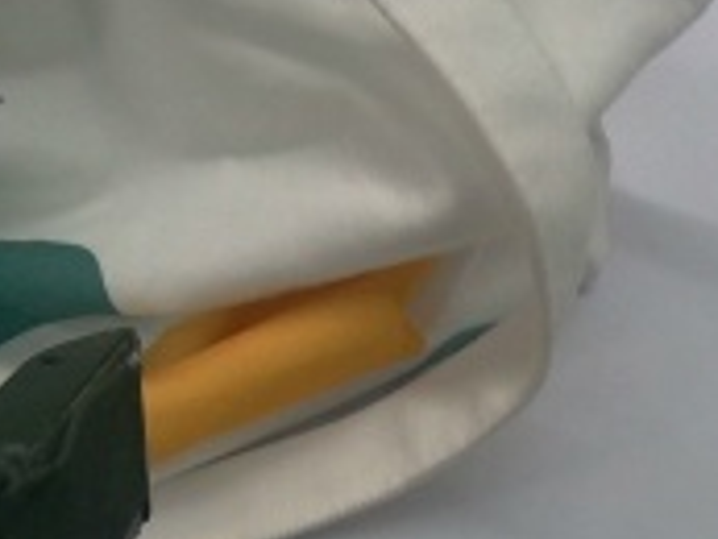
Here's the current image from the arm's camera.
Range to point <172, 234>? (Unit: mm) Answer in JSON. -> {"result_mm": 198}
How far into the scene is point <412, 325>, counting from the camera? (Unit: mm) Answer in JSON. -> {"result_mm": 194}
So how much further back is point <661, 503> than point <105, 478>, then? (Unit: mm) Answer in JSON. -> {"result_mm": 111}
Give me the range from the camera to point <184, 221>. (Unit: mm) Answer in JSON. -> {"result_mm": 198}
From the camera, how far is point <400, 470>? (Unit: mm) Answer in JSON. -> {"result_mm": 186}
